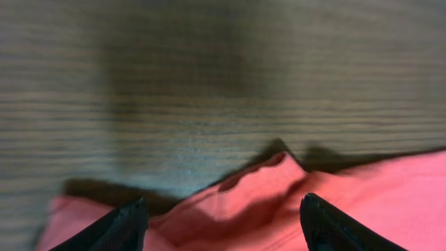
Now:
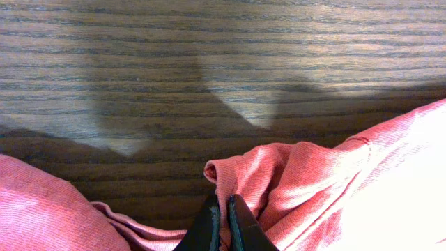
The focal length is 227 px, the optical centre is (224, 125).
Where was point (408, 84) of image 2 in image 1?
[390, 152]
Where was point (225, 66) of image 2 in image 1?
[259, 140]
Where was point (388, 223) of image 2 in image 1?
out of view
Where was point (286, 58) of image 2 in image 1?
[301, 135]
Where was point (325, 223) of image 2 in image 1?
out of view
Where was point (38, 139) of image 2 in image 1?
[126, 192]
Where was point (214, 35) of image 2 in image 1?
[253, 119]
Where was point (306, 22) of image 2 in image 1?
[315, 110]
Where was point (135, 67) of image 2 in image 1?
[199, 141]
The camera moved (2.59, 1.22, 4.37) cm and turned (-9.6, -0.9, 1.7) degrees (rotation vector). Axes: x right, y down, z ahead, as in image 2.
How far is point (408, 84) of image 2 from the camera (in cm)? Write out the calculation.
Same point in image 1: (390, 152)
Lens distortion: small
With the camera's turn undone = (390, 152) rotated by (9.6, 0.9, -1.7) degrees = (395, 109)
Shift in y = 109 - 84 = 25 px
Pixels from centre = 109 - 125 = -16 px
Depth = (focal length · move down - pixels from centre · move ahead) / shift = (227 · 1.22 - (-16) · 4.37) / 25 = (276.94 - (-69.92)) / 25 = 346.86 / 25 = 13.9 cm
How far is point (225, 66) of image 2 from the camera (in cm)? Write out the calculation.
Same point in image 1: (259, 140)
Lens distortion: small
With the camera's turn undone = (259, 140) rotated by (9.6, 0.9, -1.7) degrees = (263, 101)
Shift in x = 263 - 225 = 38 px
Pixels from centre = 263 - 224 = 39 px
Depth = (focal length · move right - pixels from centre · move ahead) / shift = (227 · 2.59 - 39 · 4.37) / 38 = (587.93 - 170.43) / 38 = 417.5 / 38 = 11.0 cm
